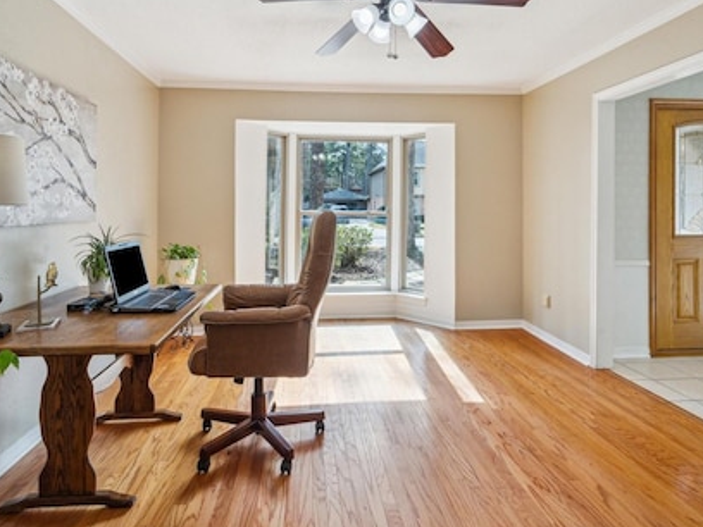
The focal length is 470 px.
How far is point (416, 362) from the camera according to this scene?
3.80 metres

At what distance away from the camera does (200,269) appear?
14.6 ft

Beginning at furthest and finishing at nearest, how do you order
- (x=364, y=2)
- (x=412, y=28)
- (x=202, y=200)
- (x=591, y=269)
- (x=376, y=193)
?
(x=376, y=193)
(x=202, y=200)
(x=591, y=269)
(x=364, y=2)
(x=412, y=28)

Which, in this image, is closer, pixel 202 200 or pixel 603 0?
pixel 603 0

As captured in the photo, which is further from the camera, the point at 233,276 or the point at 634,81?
the point at 233,276

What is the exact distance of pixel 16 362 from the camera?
4.00ft

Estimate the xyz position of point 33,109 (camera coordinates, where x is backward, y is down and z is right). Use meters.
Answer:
(-2.21, -0.76, -1.57)

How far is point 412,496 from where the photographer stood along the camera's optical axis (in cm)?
208

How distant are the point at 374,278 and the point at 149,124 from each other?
2.85m

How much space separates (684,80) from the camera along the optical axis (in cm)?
380

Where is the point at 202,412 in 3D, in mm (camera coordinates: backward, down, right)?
(-2605, 803, -817)

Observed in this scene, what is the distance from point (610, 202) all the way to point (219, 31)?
3101 millimetres

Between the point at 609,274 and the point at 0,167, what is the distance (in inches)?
150

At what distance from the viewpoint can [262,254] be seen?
4.65 metres

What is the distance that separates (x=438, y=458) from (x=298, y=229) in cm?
318

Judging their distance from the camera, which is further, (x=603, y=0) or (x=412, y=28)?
(x=603, y=0)

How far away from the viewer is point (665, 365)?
150 inches

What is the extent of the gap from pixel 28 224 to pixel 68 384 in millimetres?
894

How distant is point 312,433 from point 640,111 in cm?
356

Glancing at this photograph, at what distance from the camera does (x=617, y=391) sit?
3.25 metres

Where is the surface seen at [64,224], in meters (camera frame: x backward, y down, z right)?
(-2.61, -0.23, -1.64)

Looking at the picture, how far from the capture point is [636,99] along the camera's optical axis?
12.4 feet

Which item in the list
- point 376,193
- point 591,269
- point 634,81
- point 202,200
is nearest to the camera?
point 634,81
